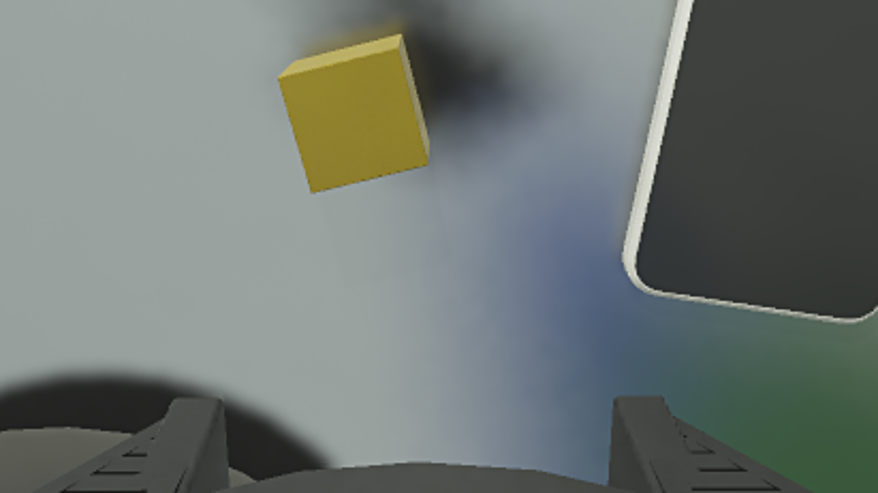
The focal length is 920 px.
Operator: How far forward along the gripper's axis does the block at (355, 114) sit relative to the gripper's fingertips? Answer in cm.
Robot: ~11.5 centimetres
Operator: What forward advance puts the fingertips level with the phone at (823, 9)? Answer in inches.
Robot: ~5.3 inches
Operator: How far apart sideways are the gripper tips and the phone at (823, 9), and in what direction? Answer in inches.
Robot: 4.1 inches right
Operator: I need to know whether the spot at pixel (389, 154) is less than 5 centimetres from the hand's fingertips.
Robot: No
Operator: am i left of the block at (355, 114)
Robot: No
